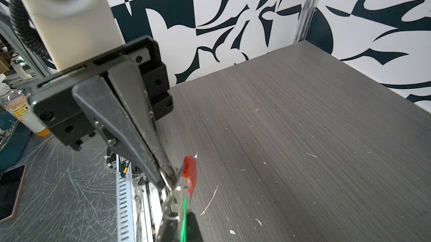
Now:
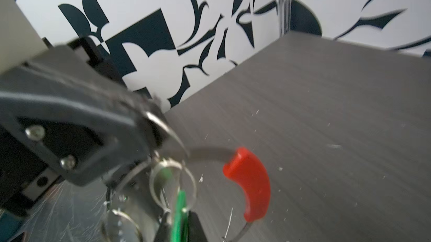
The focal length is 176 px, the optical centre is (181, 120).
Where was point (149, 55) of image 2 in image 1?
[168, 27]
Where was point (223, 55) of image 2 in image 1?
[237, 46]
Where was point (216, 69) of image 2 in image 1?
[227, 58]
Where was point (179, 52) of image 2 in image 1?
[198, 31]
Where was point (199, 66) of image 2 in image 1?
[212, 50]
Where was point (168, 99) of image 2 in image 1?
[175, 75]
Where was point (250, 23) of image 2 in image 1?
[271, 21]
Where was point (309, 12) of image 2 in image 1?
[327, 27]
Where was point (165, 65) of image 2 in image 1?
[181, 41]
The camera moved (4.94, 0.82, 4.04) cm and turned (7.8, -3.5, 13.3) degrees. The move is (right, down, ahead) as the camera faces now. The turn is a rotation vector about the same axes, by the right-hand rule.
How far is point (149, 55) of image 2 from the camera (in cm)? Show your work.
In image 1: (168, 27)
Lens distortion: small, but non-square pixels can throw off triangulation
Depth by eye ≈ 63.3 cm
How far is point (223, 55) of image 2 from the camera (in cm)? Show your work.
In image 1: (237, 46)
Lens distortion: small
With the camera's turn undone = (237, 46) rotated by (-7.8, 3.5, -13.3) degrees = (230, 60)
Disparity in x = 230 - 223 = 7 px, too small to triangulate
Depth by eye ≈ 74.4 cm
